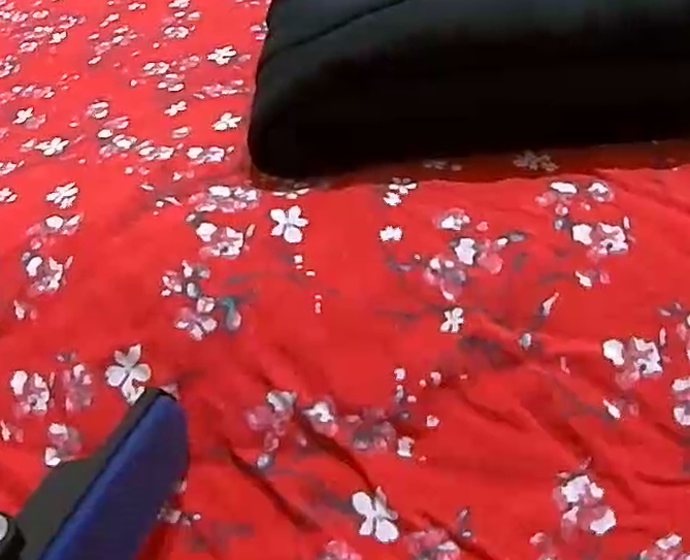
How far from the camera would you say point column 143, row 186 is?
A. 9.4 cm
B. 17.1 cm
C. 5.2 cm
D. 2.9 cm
B.
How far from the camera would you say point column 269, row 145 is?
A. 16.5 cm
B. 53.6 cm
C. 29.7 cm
A.
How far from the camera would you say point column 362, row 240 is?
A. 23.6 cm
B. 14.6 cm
B.
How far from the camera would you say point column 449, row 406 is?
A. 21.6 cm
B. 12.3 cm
B.
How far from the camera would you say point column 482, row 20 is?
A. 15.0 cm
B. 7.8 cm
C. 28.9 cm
A.
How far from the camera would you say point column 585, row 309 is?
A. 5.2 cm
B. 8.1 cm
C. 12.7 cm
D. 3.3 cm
C.
